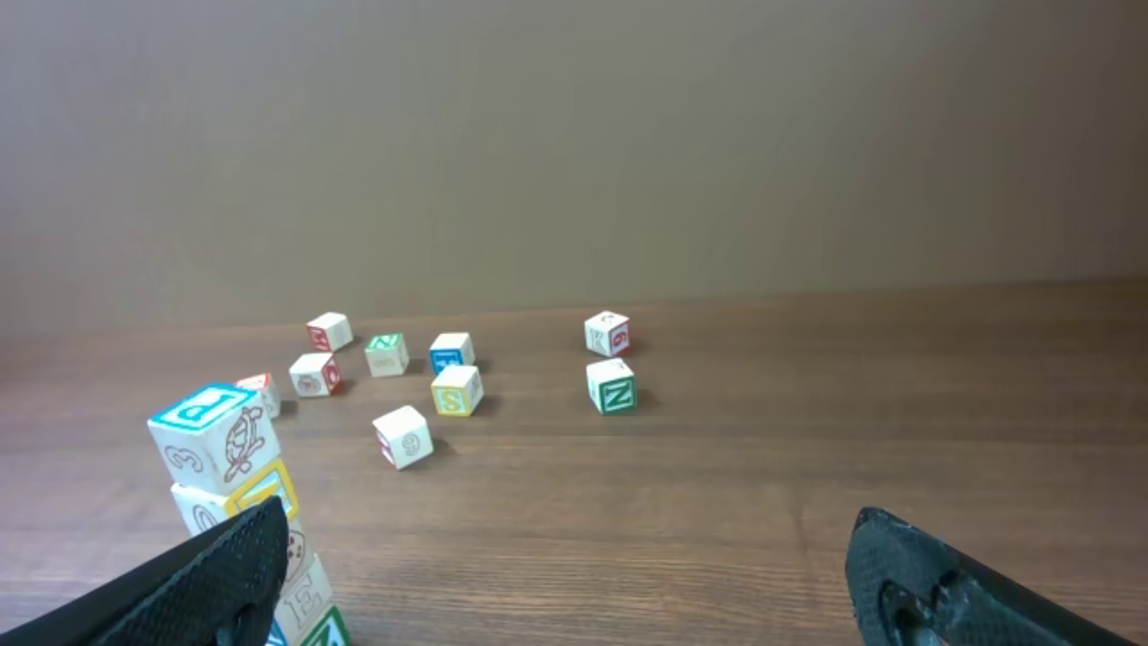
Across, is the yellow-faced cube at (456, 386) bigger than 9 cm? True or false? false
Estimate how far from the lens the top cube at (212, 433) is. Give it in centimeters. 21.1
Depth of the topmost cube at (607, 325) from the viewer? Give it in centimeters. 53.2
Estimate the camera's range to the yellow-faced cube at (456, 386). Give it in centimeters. 46.4
